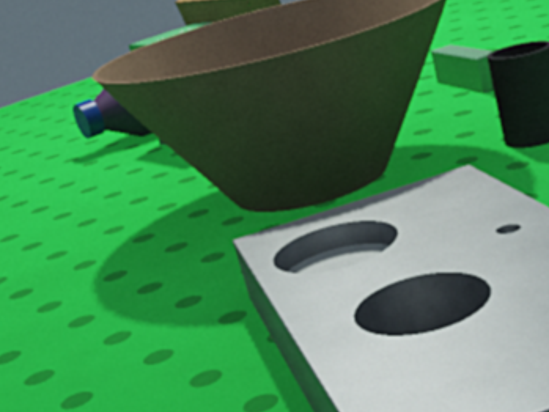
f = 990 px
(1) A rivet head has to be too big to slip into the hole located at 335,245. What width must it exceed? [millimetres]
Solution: 53
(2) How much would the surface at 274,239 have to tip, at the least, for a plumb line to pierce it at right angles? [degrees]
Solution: 1
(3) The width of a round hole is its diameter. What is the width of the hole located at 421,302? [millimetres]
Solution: 48
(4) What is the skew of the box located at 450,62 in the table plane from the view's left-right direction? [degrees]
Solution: 72
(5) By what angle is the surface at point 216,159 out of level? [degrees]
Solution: 58
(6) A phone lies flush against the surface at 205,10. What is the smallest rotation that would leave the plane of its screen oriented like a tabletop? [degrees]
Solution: 79
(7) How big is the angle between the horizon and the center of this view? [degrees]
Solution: 17
